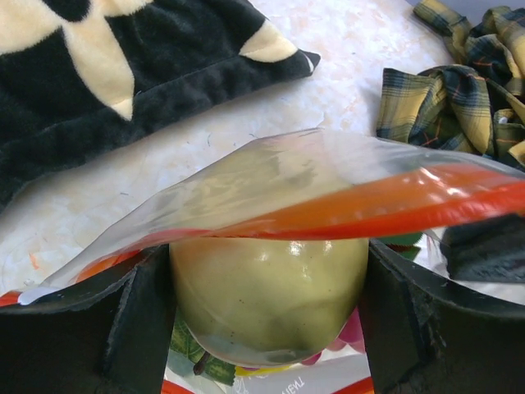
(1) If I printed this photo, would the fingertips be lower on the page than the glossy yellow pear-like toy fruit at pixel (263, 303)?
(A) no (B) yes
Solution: (A) no
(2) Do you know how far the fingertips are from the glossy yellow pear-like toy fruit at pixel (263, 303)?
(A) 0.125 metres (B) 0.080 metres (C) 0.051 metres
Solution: (C) 0.051 metres
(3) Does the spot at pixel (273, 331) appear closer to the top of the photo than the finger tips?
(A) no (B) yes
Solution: (A) no
